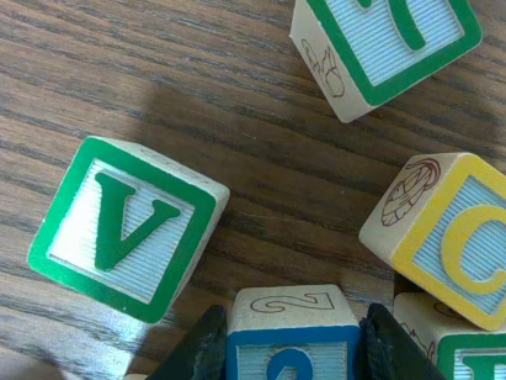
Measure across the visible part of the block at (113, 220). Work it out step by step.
True size ≈ 3.1 cm
Edge pixels: (57, 193), (196, 261)
Size in the image = sqrt((196 - 57)^2 + (261 - 193)^2) = 155 px
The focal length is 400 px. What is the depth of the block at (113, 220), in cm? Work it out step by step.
Distance from the camera = focal length * true size / size in the image = 400 * 3.1 / 155 = 8.0 cm
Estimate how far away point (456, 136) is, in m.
0.12
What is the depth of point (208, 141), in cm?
11.1
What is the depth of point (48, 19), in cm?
10.7
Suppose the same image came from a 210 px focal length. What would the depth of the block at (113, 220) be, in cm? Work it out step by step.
Distance from the camera = focal length * true size / size in the image = 210 * 3.1 / 155 = 4.2 cm
